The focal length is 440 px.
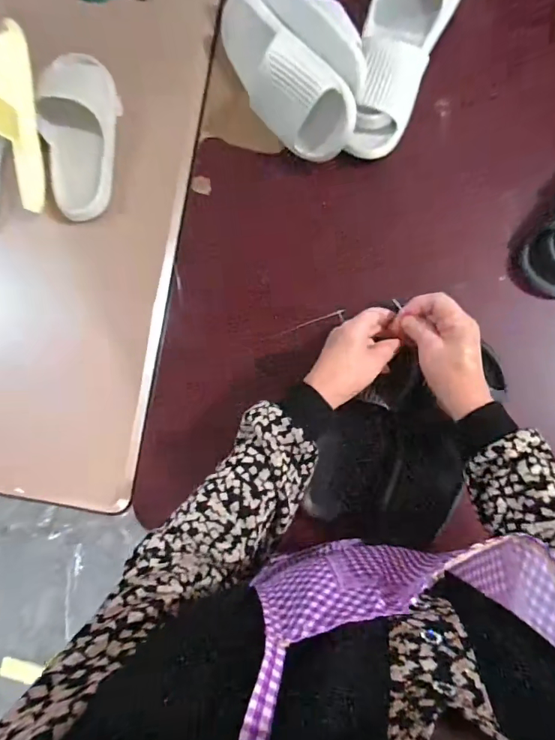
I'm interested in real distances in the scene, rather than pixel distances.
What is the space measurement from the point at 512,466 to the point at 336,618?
0.23 meters

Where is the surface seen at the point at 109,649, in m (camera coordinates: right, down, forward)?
(-0.092, 0.153, 0.239)

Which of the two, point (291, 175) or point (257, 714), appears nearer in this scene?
point (257, 714)

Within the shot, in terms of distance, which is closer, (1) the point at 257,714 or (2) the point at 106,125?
(1) the point at 257,714

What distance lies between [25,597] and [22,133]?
1.36 m

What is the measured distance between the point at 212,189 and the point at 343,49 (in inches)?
9.68

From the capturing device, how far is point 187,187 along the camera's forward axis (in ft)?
2.19

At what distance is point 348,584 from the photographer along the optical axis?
283 mm

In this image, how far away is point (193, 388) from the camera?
25.65 inches

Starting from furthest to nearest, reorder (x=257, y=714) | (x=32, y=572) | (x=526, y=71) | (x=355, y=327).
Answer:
(x=32, y=572) > (x=526, y=71) > (x=355, y=327) > (x=257, y=714)

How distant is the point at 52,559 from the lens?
1362mm

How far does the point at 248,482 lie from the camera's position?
397mm

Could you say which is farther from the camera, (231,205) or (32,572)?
(32,572)

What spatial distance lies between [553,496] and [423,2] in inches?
24.15

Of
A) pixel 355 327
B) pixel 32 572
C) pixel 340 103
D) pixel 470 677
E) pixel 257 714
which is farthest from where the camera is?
pixel 32 572

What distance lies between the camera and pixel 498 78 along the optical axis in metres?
0.63

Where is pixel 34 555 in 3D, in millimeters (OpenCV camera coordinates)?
(-762, 582, 1370)

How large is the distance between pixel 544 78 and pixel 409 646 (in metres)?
0.74

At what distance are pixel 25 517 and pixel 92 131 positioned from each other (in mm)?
1194

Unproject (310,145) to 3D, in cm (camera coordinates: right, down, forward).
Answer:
(4.4, -30.7, 60.7)

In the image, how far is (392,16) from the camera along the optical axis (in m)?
0.59

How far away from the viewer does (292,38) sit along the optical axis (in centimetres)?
56.4

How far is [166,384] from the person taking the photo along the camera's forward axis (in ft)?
2.08
